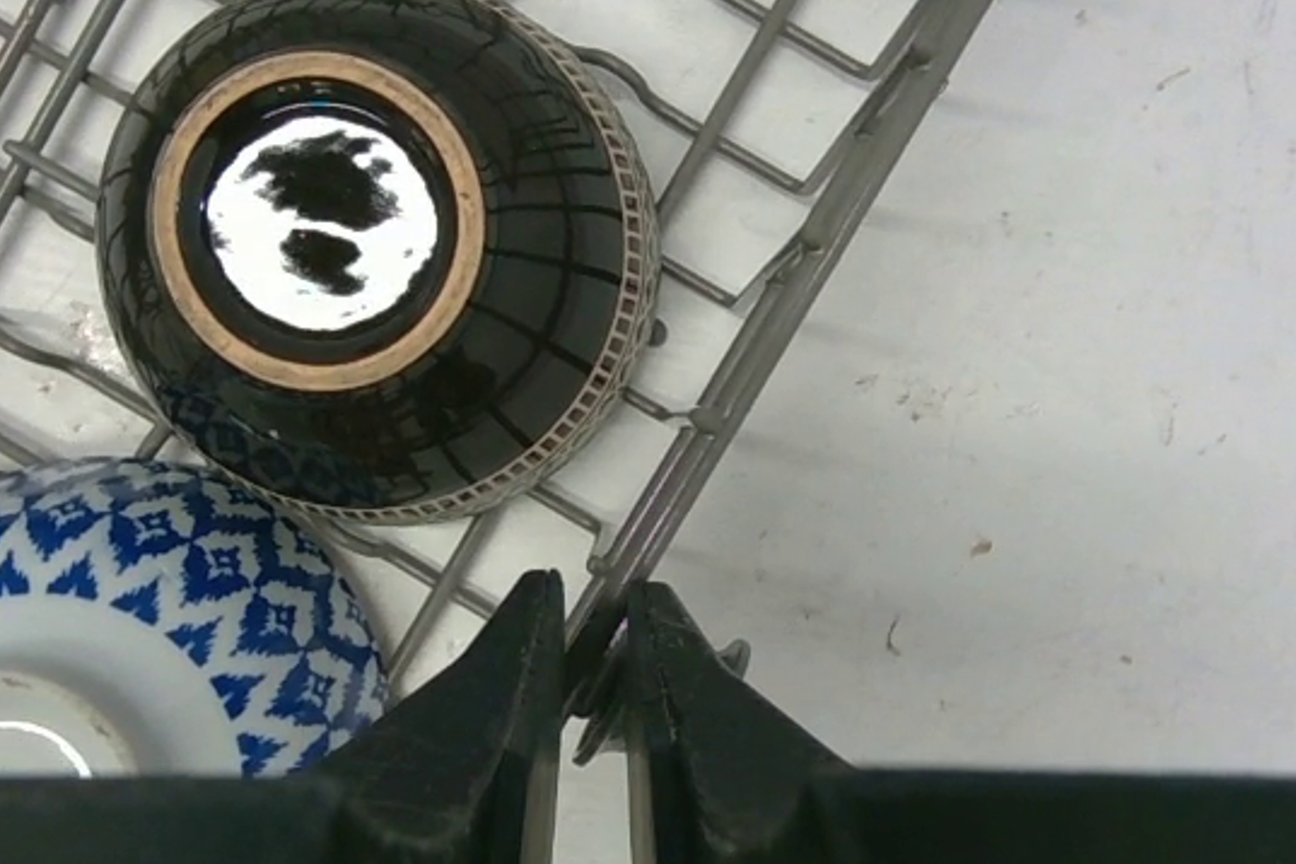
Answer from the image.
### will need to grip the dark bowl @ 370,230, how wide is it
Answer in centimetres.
Probably around 9.3cm.

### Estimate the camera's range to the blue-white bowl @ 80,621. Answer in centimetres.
Roughly 18.0cm from the viewpoint.

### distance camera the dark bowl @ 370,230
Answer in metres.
It's 0.164m away.

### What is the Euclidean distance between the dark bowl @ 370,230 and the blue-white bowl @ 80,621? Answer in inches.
Approximately 3.4in.

